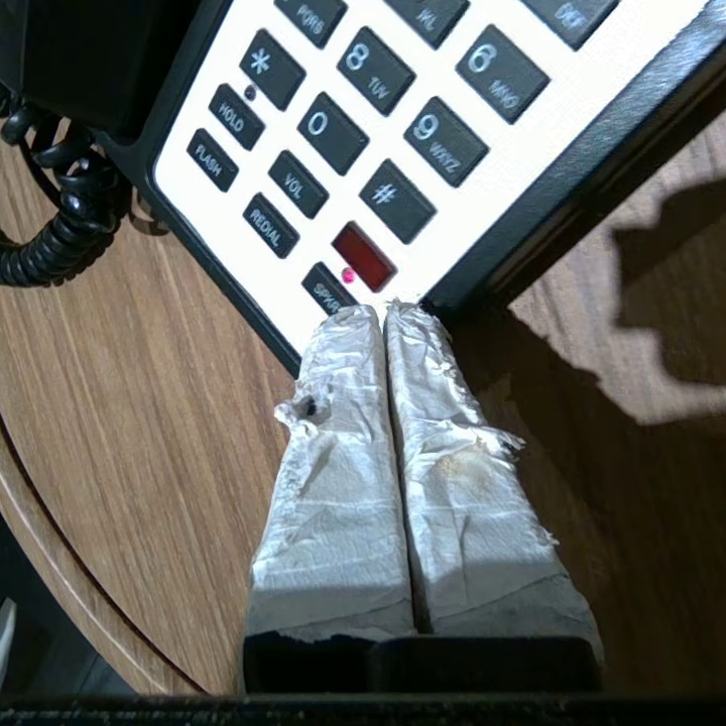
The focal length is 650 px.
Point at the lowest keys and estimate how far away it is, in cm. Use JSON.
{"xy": [333, 135], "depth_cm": 13.5}
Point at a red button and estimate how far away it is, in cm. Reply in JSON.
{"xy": [364, 255], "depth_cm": 13.9}
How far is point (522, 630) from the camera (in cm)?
7.2
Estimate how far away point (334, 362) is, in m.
0.10
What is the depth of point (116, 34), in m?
0.14
